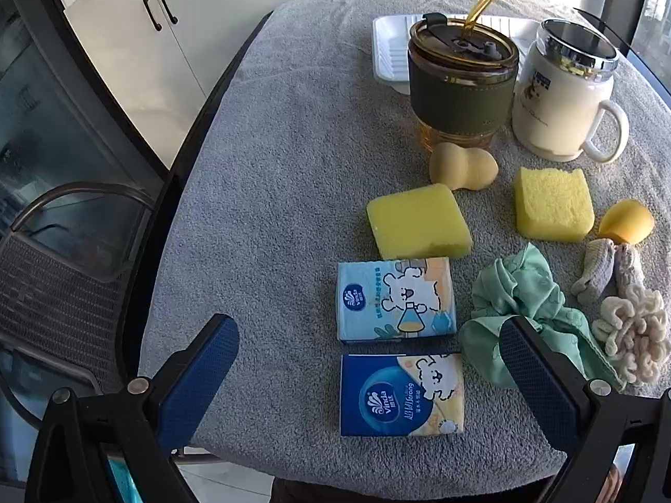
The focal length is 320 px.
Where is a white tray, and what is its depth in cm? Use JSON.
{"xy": [391, 31], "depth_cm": 40.4}
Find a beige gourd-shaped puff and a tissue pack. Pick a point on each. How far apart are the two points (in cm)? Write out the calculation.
Beige gourd-shaped puff: pixel (457, 167), depth ≈ 23.5 cm
Tissue pack: pixel (391, 300), depth ≈ 19.5 cm
Offset in the image plane ≈ 10.6 cm
Depth offset = 23.5 − 19.5 = 4.0 cm
Straight-line distance = √(offset in the image plane² + depth offset²) = √(10.6² + 4.0²) = 11.3 cm
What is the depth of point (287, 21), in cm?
50.0
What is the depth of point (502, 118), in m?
0.231
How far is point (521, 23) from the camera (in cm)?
37.7
